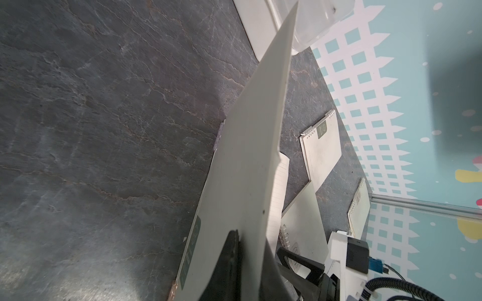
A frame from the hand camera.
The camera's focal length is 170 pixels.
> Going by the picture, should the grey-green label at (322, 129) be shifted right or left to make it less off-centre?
Left.
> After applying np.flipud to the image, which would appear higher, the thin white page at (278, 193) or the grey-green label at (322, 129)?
The thin white page.
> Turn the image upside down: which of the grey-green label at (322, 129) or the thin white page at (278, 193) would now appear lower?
The grey-green label.
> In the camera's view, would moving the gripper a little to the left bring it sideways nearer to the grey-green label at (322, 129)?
No.
